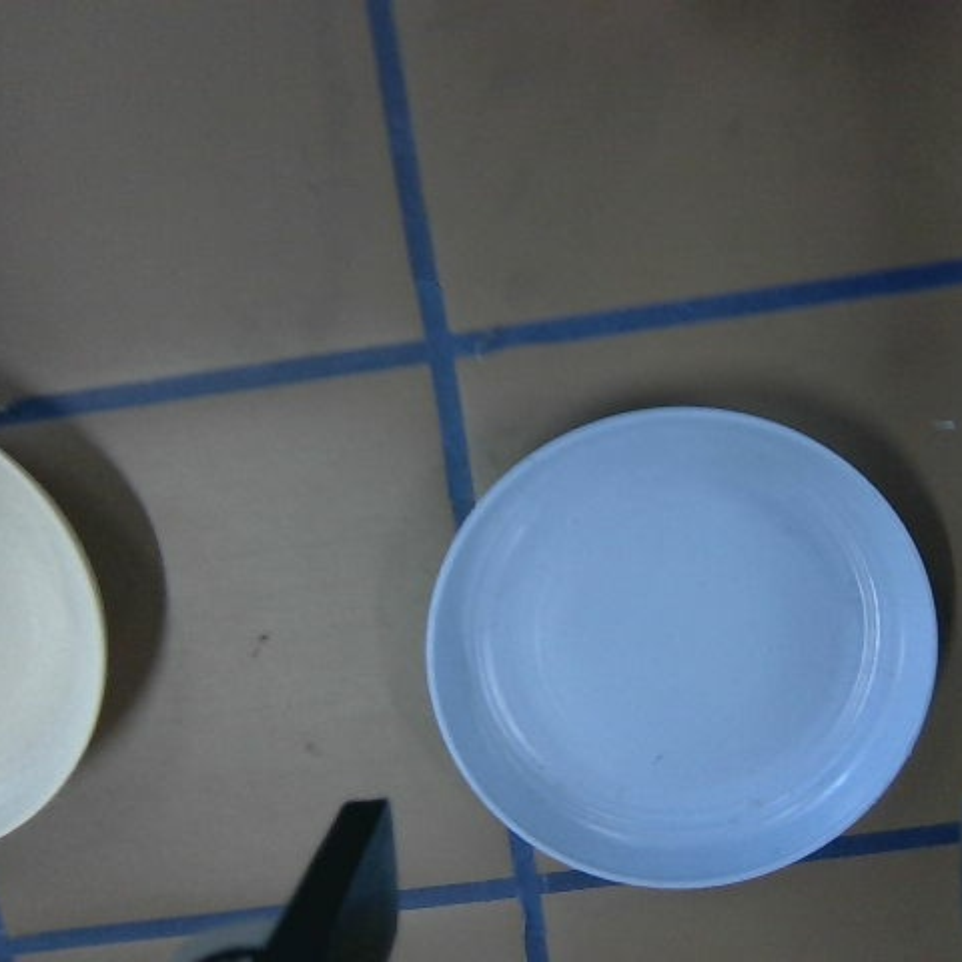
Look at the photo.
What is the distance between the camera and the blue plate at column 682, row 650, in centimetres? 39.0cm
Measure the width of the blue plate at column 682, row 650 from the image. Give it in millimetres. 202mm
